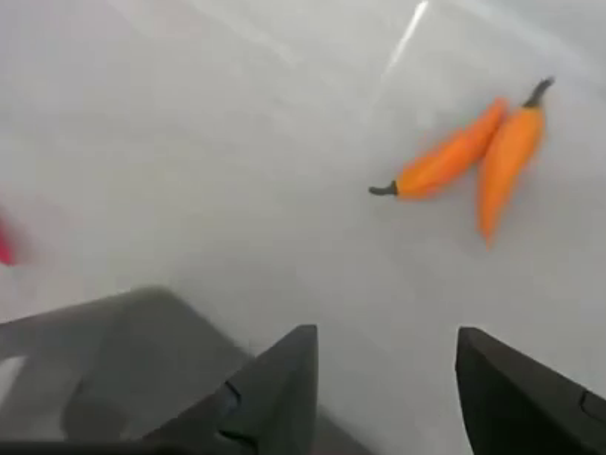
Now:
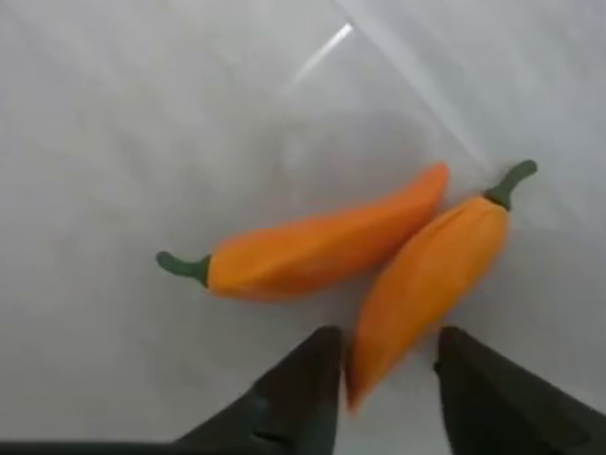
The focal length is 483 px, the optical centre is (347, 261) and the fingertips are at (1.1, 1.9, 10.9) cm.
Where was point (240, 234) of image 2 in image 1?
[405, 165]
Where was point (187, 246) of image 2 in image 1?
[380, 178]
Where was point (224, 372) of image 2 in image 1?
[420, 247]
